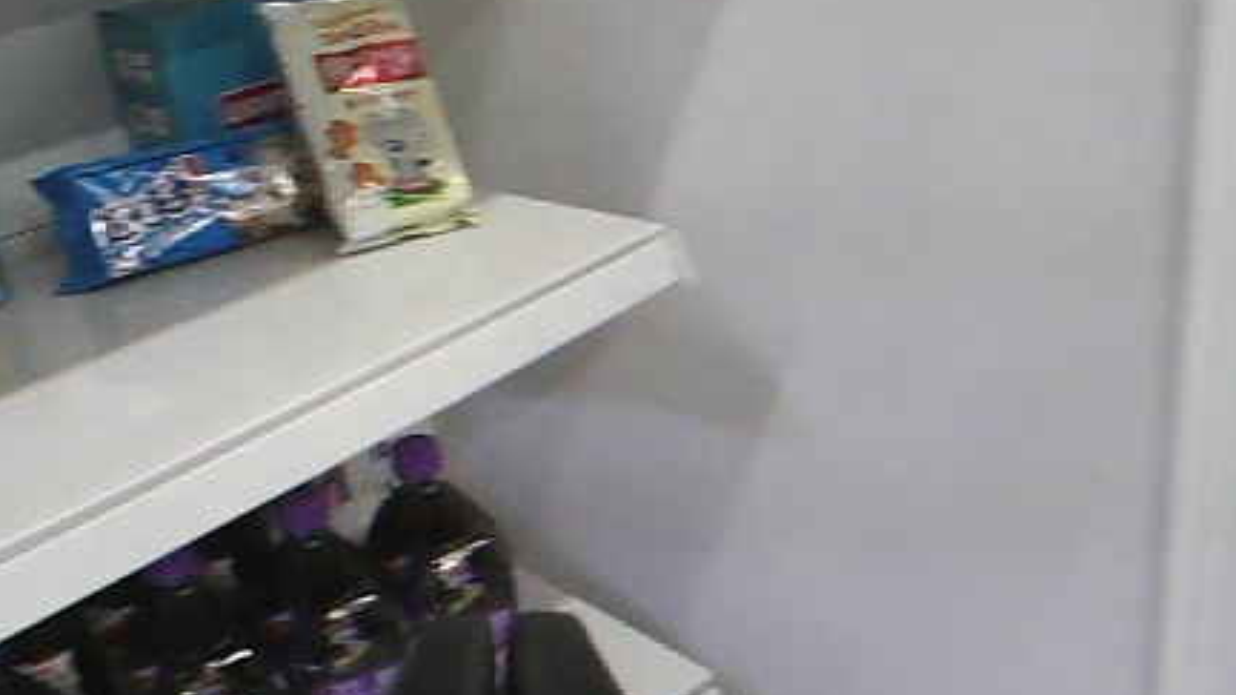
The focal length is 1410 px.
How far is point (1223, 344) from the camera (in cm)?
79.9
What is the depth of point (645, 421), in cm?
115.3
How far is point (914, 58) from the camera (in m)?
0.847
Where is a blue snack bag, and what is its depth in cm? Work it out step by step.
Location: (161, 207)
Edge pixels: (166, 150), (193, 258)
Span in pixels = √((193 - 166)² + (258 - 150)²) = 111 px
Real span ≈ 6.9 cm
Depth = focal length · real span / span in pixels = 1410 · 6.9 / 111 = 87.6 cm
